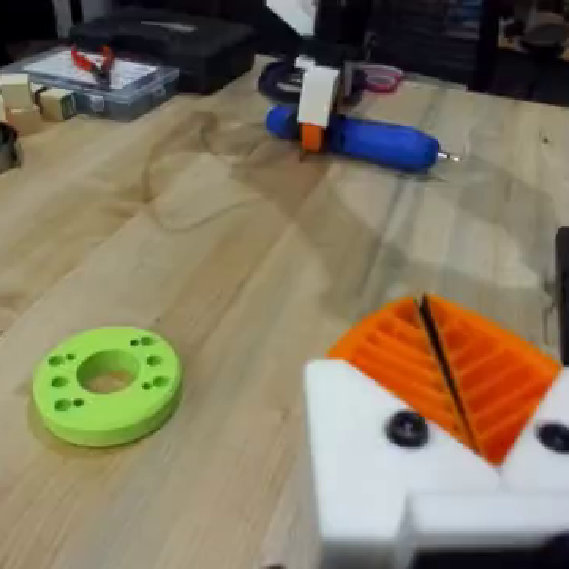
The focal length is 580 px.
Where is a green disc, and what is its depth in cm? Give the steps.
Pixel: (116, 361)
Opposite edges: (33, 387), (179, 387)
Size in pixels = 179 - 33 = 146 px
Actual size ≈ 8.6 cm
Depth = focal length * actual size / size in pixels = 580 * 8.6 / 146 = 34.2 cm
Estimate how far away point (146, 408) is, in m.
0.337
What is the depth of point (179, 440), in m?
0.343
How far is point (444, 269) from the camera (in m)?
0.503
